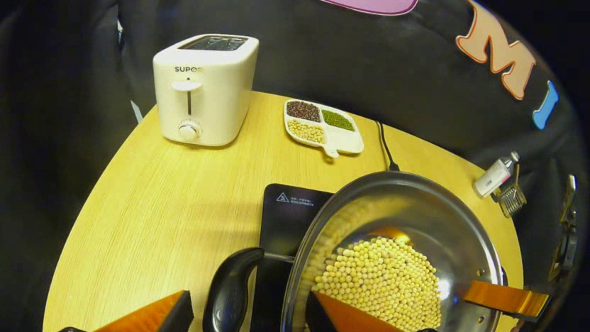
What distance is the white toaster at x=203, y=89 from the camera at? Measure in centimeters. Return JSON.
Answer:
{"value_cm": 25.6}
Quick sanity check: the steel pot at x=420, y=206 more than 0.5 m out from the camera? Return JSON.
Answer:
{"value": false}
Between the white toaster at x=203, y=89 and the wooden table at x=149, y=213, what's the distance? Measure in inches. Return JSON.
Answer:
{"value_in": 7.5}
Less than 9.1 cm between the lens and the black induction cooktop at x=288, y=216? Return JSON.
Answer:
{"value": false}
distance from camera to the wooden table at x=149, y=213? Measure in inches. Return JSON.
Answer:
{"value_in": 9.1}
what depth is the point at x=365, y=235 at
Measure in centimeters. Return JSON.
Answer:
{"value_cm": 22.0}
